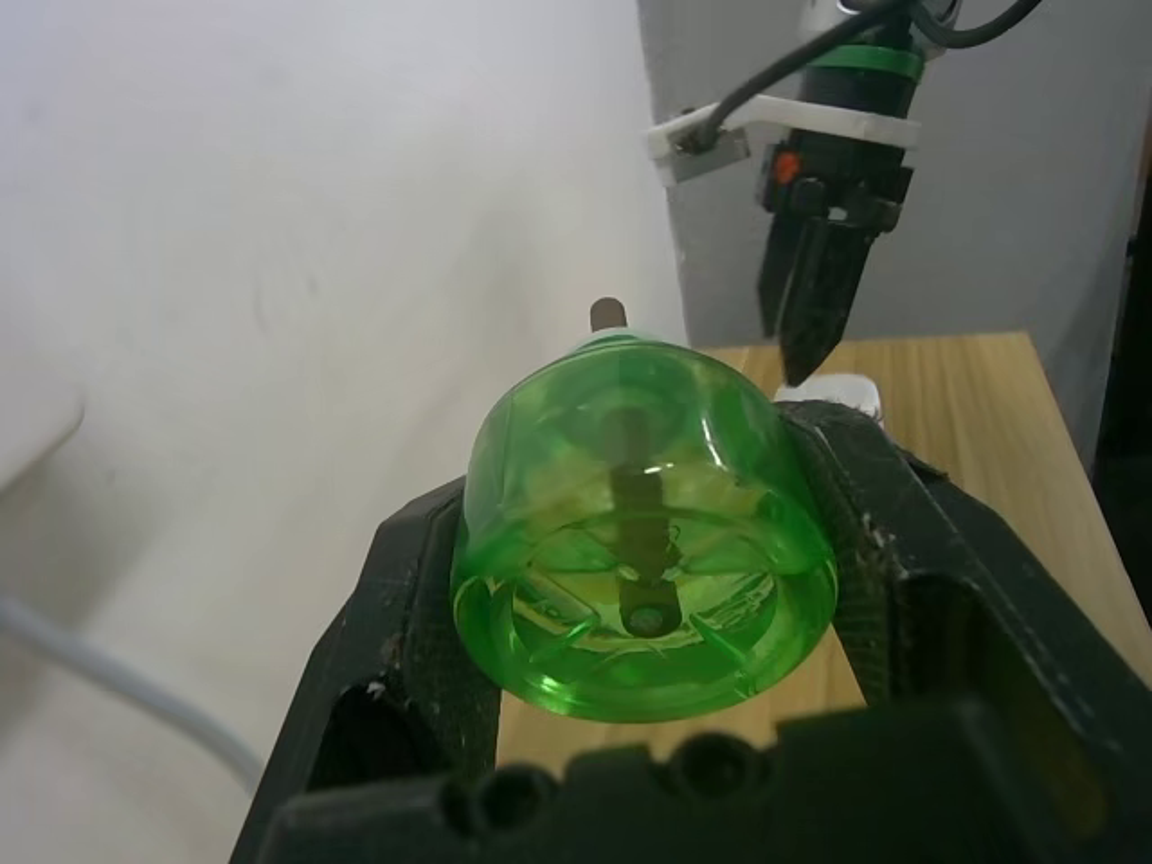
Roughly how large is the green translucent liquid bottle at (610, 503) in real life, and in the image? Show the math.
Physical size ≈ 4.8 cm
Opposite edges: (556, 362), (692, 713)
Size in pixels = √((692 − 556)² + (713 − 362)²) = 376 px
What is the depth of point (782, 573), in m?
0.079
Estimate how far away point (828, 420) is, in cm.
8.8
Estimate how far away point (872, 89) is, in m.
0.279
